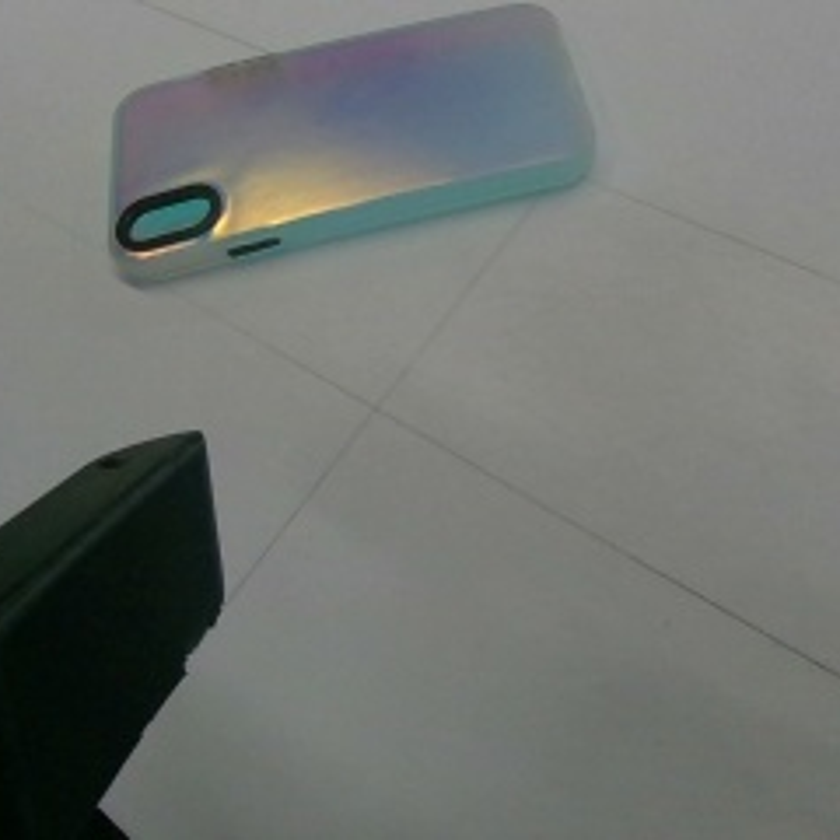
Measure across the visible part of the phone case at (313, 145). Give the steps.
Real span ≈ 14.9 cm
Opposite edges: (110, 194), (580, 82)
Span in pixels = √((580 − 110)² + (194 − 82)²) = 483 px
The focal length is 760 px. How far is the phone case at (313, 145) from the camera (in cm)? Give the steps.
Distance = focal length × real span / span in pixels = 760 × 14.9 / 483 = 23.4 cm
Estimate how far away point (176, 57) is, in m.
0.27
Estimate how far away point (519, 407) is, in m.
0.20
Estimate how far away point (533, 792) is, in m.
0.16
